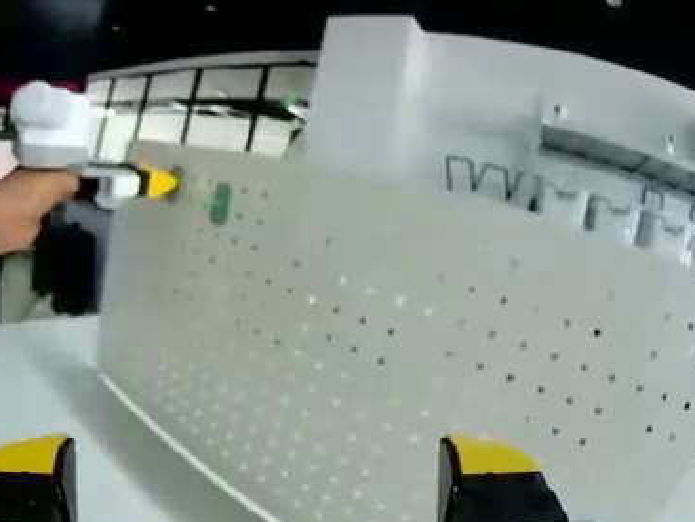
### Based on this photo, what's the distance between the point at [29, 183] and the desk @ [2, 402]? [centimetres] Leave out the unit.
33.1

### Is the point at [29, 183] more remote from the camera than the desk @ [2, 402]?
No.

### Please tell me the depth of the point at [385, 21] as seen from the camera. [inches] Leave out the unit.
103.9

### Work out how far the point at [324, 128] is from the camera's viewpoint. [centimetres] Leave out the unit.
287.3

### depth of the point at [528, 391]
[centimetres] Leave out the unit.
26.8

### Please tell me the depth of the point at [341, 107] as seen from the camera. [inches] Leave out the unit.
110.9

